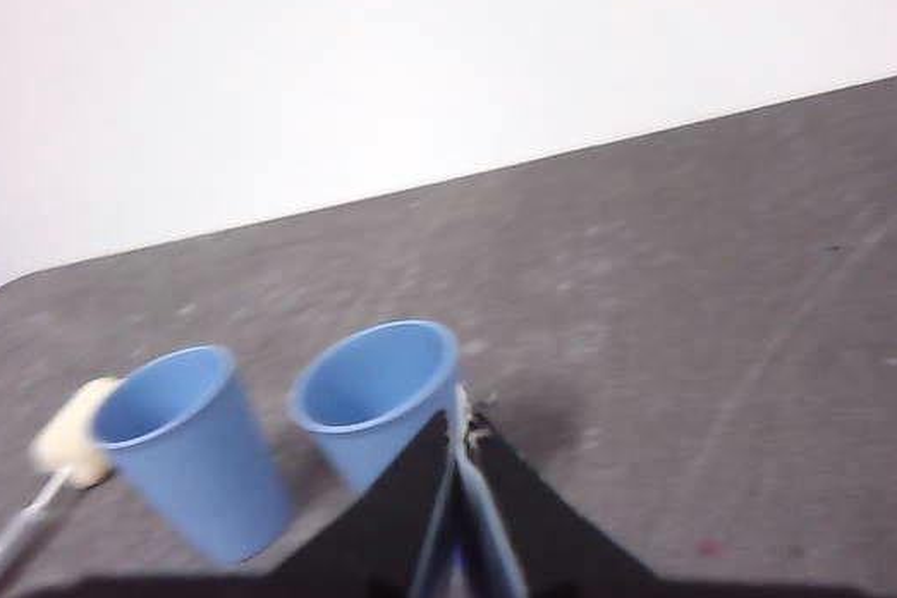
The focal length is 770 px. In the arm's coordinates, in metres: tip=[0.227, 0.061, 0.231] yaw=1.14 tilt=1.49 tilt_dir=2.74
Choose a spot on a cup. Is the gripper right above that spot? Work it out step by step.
Cup: at (177, 428)
Where the gripper would land: below the picture
Gap right in the picture ~ -0.179 m
Gap up in the picture ~ 0.207 m
Picture right, in the arm's axes = (cos(yaw), sin(yaw)) = (cos(1.14), sin(1.14)) = (0.418, 0.909)
Picture up, in the arm's axes = (-sin(yaw), cos(yaw)) = (-0.909, 0.418)
Move = gap right * picture right + gap up * picture up = -0.179 * (0.418, 0.909) + 0.207 * (-0.909, 0.418) = (-0.263, -0.076) m
Goal = tip + move = (0.227, 0.061) + (-0.263, -0.076) = (-0.036, -0.015) m
Distance to move = sqrt((-0.263)**2 + (-0.076)**2) = 0.274 m
Lined up (within 0.02 m)? 0.274 >= 0.02, so no
